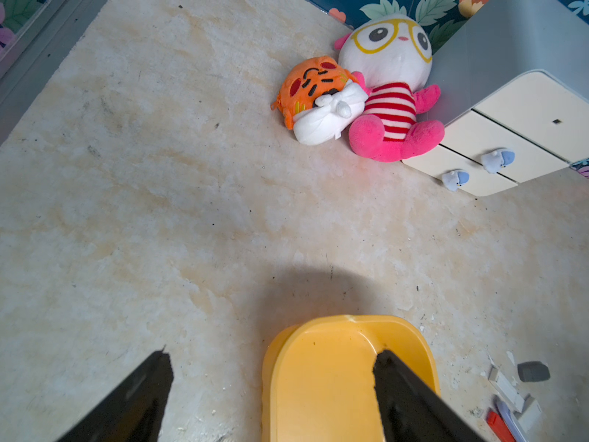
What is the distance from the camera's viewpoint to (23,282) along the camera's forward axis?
0.192 meters

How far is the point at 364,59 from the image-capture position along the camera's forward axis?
0.332 metres

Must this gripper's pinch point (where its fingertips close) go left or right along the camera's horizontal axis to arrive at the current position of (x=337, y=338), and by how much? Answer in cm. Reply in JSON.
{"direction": "right", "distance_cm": 5.3}

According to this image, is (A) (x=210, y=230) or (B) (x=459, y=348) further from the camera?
(B) (x=459, y=348)

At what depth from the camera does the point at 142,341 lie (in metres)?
0.213

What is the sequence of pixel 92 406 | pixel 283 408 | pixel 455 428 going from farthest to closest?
pixel 283 408 > pixel 92 406 > pixel 455 428

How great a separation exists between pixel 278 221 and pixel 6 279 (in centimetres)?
24.7

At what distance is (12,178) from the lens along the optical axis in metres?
0.207

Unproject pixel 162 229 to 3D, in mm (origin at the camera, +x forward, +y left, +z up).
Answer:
(242, 134, -8)

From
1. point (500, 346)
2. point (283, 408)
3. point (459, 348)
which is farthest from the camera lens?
point (500, 346)

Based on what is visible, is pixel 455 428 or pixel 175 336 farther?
pixel 175 336

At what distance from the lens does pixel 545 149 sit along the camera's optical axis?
12.71 inches

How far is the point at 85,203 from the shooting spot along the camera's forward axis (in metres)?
0.223

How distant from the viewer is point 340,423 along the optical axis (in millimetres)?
257

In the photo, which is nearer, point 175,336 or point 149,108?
point 175,336

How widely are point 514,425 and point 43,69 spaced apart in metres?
0.688

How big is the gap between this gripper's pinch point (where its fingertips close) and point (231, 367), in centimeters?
17.0

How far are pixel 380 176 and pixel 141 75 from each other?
1.080 feet

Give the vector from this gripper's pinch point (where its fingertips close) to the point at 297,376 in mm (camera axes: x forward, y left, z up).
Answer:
(157, -9, -98)

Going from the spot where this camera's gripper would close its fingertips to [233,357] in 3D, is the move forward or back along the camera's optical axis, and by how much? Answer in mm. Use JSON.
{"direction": "forward", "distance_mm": 142}

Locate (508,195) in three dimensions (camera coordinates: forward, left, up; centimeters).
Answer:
(47.4, -38.6, 4.4)

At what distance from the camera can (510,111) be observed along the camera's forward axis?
286 millimetres

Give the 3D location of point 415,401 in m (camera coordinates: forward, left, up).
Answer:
(0.070, -0.033, -0.047)

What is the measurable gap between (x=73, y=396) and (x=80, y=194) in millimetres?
163

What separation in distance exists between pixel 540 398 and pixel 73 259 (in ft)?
1.984

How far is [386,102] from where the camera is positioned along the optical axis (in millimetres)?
317

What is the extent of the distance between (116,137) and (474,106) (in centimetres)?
39.2
